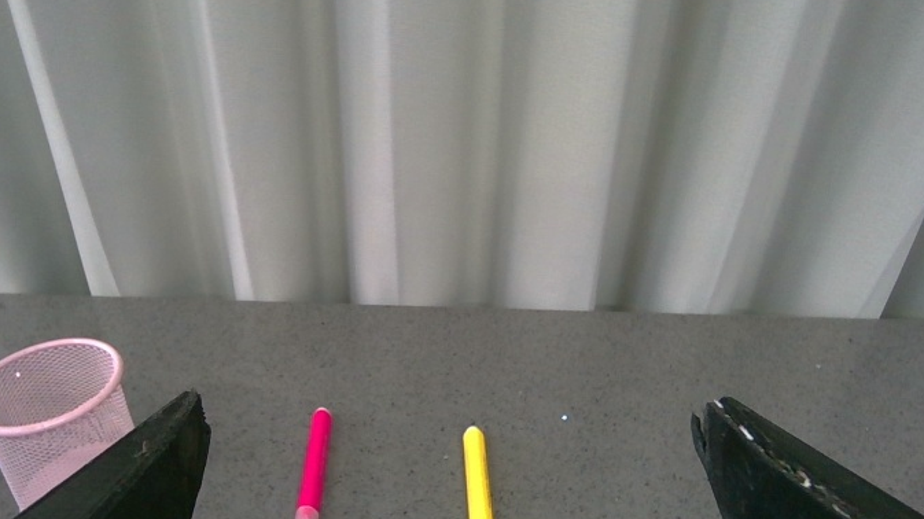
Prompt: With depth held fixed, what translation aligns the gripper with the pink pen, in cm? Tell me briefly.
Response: Just 6.3 cm left and 26.8 cm down.

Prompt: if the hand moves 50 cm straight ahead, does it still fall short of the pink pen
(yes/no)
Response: No.

